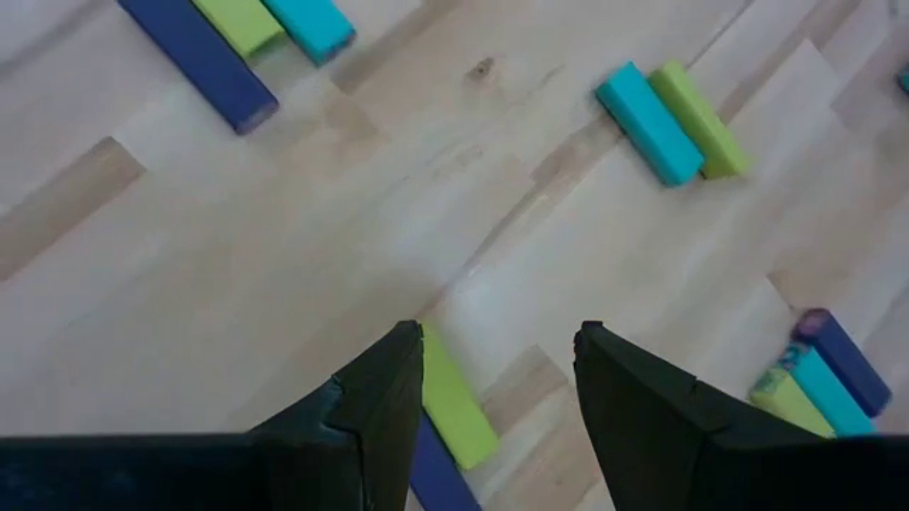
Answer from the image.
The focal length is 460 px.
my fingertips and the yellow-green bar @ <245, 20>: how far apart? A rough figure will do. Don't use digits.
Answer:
Twenty centimetres.
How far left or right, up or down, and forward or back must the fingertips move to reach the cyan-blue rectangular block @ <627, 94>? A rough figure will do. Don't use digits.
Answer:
Right nine centimetres, up six centimetres, forward eighteen centimetres.
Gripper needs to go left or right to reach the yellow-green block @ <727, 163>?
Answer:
Right.
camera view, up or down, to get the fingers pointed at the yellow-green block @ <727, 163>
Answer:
Up.
